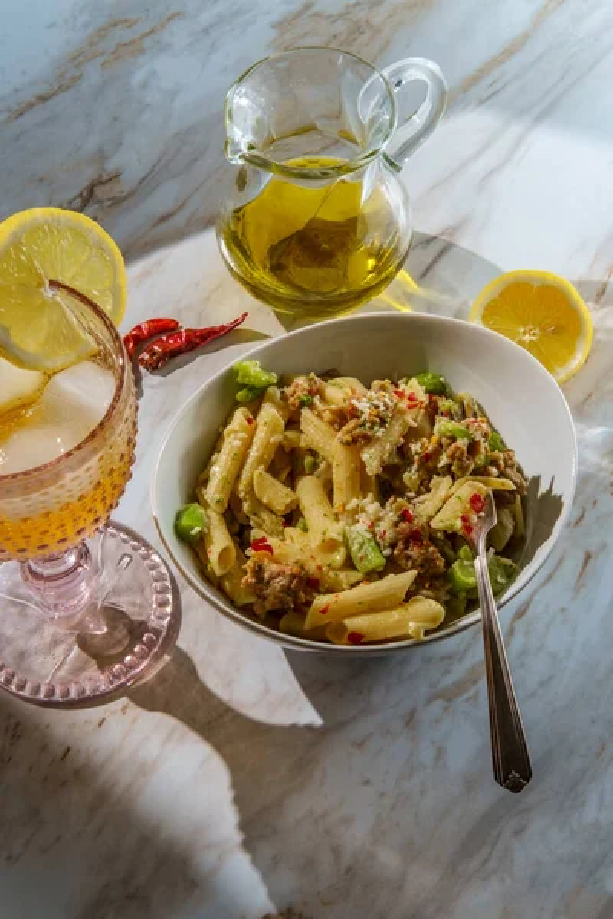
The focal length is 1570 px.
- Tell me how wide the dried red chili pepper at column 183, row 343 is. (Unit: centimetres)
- 1.1 cm
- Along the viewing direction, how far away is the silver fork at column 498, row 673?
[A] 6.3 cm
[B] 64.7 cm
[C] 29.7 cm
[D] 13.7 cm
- [B] 64.7 cm
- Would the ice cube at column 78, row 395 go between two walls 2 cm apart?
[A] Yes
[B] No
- [B] No
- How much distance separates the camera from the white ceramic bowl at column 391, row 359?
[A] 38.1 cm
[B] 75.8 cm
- [B] 75.8 cm
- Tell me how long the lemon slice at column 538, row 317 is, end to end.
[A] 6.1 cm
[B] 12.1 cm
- [A] 6.1 cm
